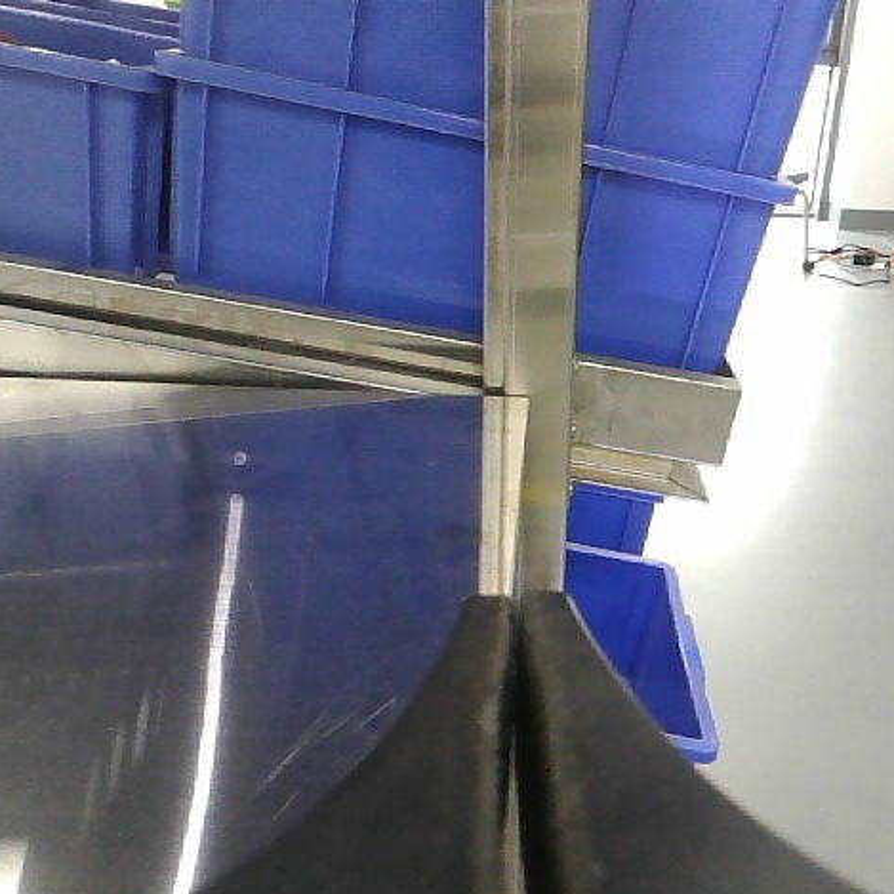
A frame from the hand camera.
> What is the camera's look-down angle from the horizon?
24 degrees
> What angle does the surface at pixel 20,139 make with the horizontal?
86 degrees
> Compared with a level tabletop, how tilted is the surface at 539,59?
89 degrees
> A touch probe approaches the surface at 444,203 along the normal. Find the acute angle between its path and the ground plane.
3 degrees
